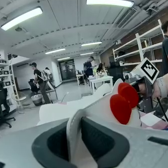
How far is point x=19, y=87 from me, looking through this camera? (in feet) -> 13.7 feet.
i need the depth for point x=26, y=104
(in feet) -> 9.4 feet.
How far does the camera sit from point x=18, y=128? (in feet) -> 4.4 feet.
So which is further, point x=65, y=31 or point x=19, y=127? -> Point x=65, y=31.
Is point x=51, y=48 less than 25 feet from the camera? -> Yes.
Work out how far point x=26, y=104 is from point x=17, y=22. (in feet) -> 10.6 feet.
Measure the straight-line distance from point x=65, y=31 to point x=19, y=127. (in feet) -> 12.4 feet.
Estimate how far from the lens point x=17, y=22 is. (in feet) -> 3.5 feet.
